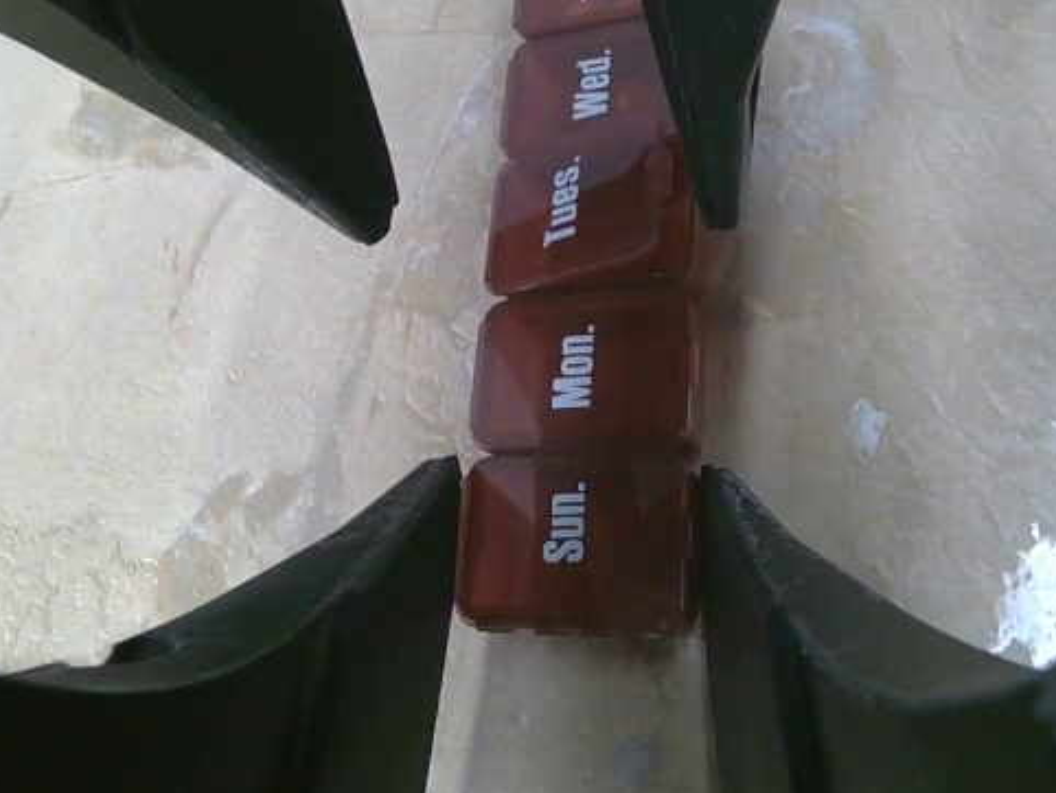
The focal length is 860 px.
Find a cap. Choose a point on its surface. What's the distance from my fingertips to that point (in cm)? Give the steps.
Where the fingertips would meet: at (580, 496), depth ≈ 14.8 cm
Cap: at (577, 544), depth ≈ 13.3 cm
Forward = object depth - fingertip depth = 13.3 - 14.8 = -1.5 cm
Right of the fingertips ≈ 0.0 cm
Down from the fingertips ≈ 0.5 cm
Distance = √(forward² + right² + down²) = √((-1.5)² + 0.0² + 0.5²) = 1.6 cm
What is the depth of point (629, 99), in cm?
15.6
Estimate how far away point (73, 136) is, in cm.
24.3
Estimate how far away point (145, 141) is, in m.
0.233
